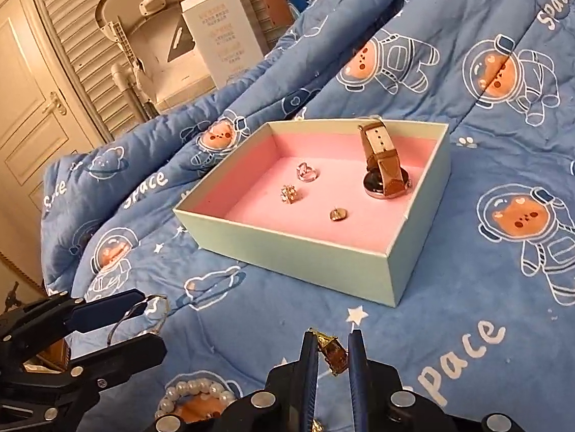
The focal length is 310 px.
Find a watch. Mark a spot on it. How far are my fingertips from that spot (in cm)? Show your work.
Where the fingertips would meet: at (337, 345), depth ≈ 12.9 cm
Watch: at (386, 179), depth ≈ 23.8 cm
Forward = object depth − fingertip depth = 23.8 − 12.9 = 10.9 cm
Right of the fingertips ≈ 4.0 cm
Down from the fingertips ≈ -10.0 cm
Straight-line distance = √(forward² + right² + down²) = √(10.9² + 4.0² + (-10.0)²) = 15.3 cm
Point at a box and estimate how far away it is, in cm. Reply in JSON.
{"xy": [367, 254], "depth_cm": 16.0}
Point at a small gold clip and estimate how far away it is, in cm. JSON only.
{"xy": [336, 356], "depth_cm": 12.9}
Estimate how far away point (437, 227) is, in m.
0.222
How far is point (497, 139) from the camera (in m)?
0.264
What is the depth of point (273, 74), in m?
0.325
